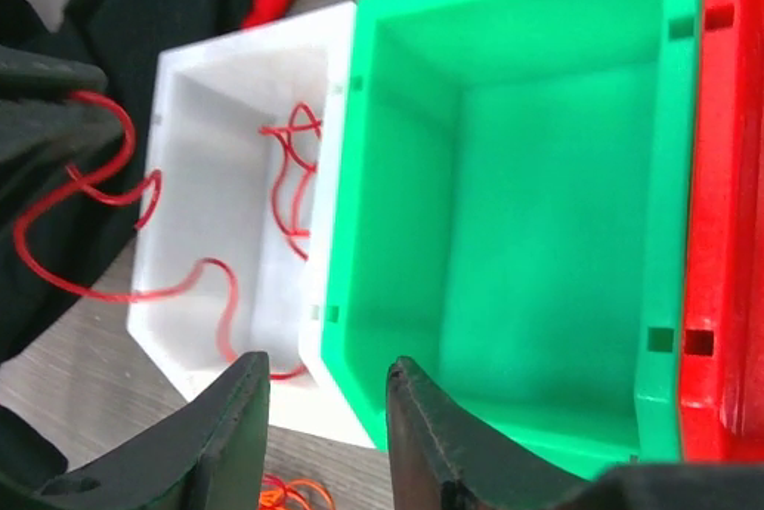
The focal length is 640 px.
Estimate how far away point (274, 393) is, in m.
0.300
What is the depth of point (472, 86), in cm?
29.5
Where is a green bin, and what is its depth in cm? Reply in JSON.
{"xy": [507, 269], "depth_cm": 28.3}
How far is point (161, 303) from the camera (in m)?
0.319
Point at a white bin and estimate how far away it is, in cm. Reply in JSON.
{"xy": [237, 77], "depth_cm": 31.8}
